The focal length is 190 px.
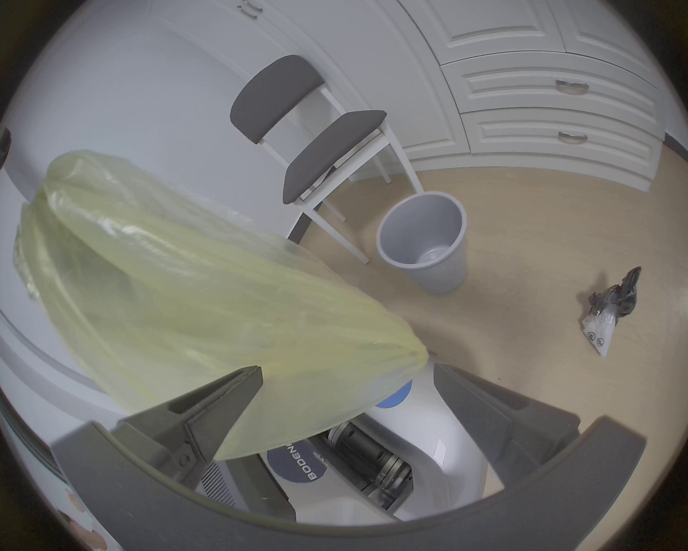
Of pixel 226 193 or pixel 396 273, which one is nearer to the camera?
pixel 396 273

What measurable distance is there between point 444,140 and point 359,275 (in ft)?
2.214

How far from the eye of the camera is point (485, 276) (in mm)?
476

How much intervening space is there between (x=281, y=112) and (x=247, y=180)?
518 millimetres

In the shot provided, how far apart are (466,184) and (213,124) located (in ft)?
4.366

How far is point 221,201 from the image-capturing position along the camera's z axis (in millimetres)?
895

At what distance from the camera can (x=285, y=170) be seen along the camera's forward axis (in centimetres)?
109.4

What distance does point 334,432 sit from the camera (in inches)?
13.61

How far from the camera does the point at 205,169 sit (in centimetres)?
78.1

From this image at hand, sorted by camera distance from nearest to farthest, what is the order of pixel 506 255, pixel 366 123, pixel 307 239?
pixel 366 123 → pixel 506 255 → pixel 307 239

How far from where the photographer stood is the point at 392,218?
0.507 meters

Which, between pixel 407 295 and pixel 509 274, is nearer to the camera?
pixel 509 274

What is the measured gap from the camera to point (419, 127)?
596 millimetres

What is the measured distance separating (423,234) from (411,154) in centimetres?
47.8

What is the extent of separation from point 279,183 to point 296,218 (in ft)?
0.870

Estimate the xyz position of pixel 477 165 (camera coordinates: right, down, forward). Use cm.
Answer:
(56.9, -47.2, 61.5)

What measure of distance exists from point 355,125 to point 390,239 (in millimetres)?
347

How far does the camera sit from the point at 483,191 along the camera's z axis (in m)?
0.575

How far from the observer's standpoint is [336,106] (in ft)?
1.983

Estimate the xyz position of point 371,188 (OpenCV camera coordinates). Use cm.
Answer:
(16.2, -51.6, 102.0)

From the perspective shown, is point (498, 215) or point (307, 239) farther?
point (307, 239)

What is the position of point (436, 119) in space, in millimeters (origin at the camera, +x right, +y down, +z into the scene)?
(350, -589, 522)

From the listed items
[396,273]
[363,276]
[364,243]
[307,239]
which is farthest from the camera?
[307,239]
